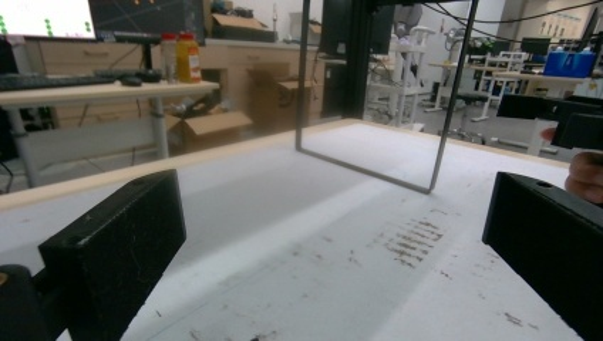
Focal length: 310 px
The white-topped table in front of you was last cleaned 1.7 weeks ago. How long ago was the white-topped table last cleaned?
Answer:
1.7 weeks ago
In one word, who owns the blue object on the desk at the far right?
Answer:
Unknown
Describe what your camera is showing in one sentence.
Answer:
Two black gripper jaws are held over a scuffed white tabletop with a thin upright rectangular frame on it, in a cluttered room with desks, monitors and cardboard boxes.
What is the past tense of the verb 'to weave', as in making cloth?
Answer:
Wove
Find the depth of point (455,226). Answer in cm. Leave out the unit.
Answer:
27.3
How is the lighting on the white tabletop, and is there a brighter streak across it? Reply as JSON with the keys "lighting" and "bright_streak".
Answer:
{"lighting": "bright but uneven", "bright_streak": true}
